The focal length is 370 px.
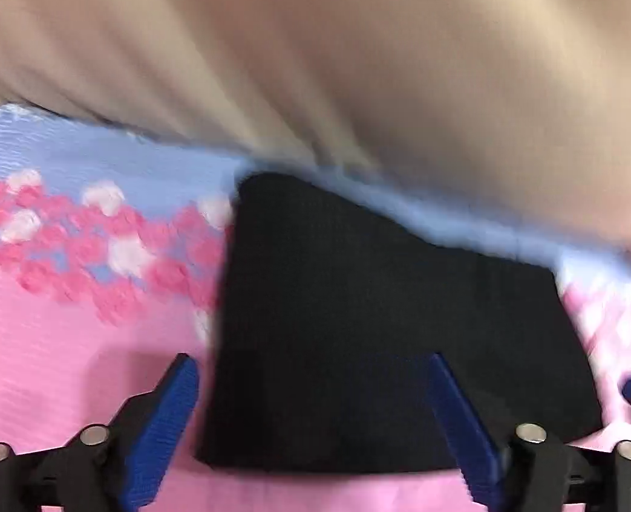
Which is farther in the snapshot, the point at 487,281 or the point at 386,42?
the point at 487,281

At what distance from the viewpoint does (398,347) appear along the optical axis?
0.639ft

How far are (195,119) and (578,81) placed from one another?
1.049 feet

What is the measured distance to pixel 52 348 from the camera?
17.6cm

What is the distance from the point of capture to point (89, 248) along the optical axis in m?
0.234

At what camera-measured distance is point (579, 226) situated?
0.378 m

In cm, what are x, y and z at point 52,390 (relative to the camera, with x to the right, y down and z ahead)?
(-14.5, 7.4, 16.0)

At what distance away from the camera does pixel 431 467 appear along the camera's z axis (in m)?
0.164

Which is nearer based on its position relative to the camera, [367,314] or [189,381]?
[189,381]

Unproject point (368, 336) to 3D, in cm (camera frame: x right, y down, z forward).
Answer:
(2.8, 4.2, 19.3)

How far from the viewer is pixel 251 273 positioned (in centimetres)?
19.6

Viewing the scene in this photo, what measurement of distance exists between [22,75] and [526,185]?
20.47 inches

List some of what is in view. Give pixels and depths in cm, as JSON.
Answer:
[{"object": "smooth beige fabric", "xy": [342, 7], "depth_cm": 19.5}, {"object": "folded black knit pants", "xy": [389, 340], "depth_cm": 19.6}]

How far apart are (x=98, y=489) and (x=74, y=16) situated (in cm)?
33.4

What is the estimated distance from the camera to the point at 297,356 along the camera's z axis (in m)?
0.174

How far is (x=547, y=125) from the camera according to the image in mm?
238

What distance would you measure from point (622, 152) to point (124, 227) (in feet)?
1.400

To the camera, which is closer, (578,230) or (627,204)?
(627,204)
